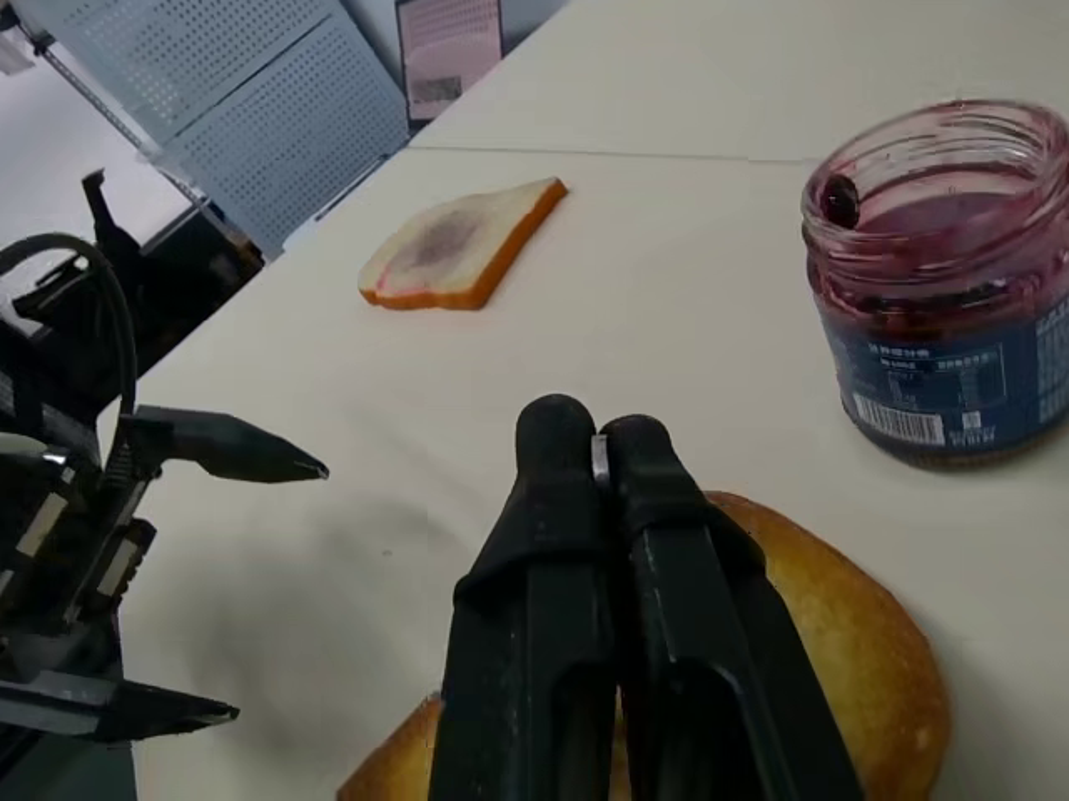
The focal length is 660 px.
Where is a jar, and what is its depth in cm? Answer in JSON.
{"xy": [944, 277], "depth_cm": 13.3}
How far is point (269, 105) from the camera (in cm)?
136.0
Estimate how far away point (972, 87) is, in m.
0.28
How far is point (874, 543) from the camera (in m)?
0.17
